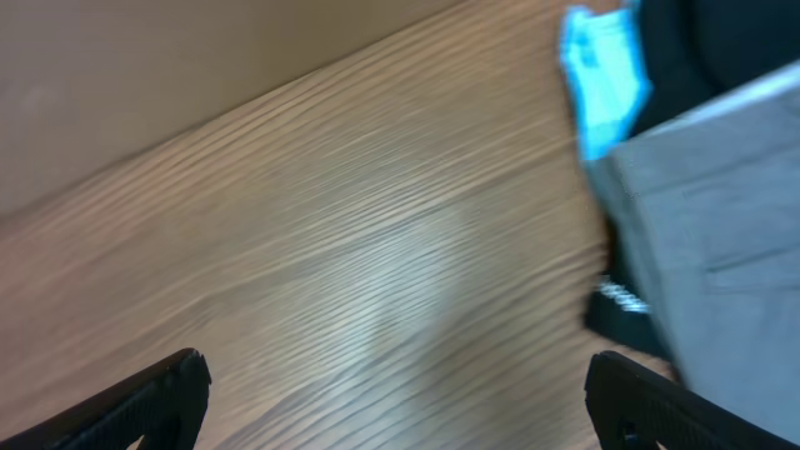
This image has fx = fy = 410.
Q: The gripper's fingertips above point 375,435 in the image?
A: yes
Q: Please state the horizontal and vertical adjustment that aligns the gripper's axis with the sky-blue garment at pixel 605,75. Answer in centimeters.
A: 17.0 cm to the right and 4.4 cm up
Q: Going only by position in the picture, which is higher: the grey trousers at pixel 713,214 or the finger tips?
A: the grey trousers at pixel 713,214
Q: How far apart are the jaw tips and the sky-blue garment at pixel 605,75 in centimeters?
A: 33.3 cm
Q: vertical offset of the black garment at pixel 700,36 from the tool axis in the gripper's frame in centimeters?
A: 7.4 cm up
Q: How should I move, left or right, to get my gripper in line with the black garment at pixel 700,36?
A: right
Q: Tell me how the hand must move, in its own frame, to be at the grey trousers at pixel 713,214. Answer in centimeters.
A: 21.4 cm to the right, 3.7 cm down and 18.1 cm forward
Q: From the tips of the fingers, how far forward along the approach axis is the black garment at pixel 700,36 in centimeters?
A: 28.7 cm
